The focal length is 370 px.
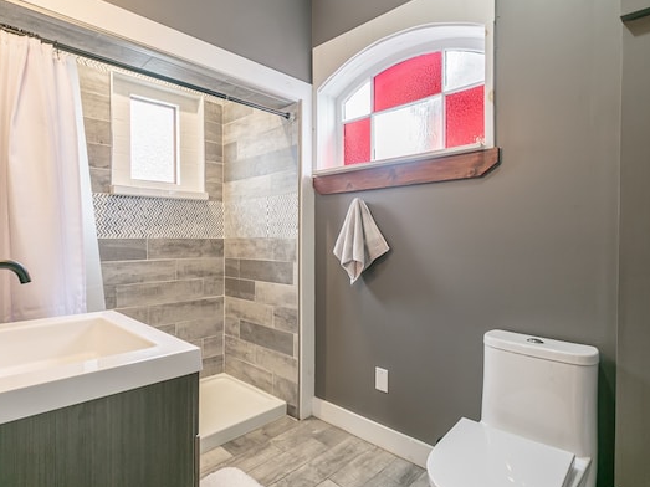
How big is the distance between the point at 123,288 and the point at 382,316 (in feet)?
5.66

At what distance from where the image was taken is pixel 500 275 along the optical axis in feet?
5.56

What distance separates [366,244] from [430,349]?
64cm

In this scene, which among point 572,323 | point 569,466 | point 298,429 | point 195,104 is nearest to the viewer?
point 569,466

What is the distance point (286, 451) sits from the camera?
2058 millimetres

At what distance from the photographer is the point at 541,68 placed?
1.58 meters

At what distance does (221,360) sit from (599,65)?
292 centimetres

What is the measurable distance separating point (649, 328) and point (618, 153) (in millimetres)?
623

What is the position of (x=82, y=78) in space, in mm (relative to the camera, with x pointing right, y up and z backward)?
(-1523, 1034, -2260)

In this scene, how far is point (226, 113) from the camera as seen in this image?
2941mm

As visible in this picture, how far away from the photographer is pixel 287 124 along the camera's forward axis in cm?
243

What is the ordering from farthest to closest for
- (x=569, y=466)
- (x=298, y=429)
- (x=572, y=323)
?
(x=298, y=429) > (x=572, y=323) > (x=569, y=466)

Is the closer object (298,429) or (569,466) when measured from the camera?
(569,466)

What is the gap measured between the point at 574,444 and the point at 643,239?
74 centimetres

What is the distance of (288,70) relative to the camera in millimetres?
2267

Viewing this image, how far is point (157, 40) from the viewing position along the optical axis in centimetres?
168

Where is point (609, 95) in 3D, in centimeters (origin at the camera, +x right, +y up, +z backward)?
(105, 55, -144)

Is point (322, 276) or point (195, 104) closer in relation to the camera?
point (322, 276)

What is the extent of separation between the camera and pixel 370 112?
226 centimetres

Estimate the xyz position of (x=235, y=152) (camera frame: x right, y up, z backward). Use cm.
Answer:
(-70, 71, -287)

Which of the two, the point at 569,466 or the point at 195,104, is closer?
the point at 569,466

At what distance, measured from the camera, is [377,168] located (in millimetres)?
2061

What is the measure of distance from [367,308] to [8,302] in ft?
5.47
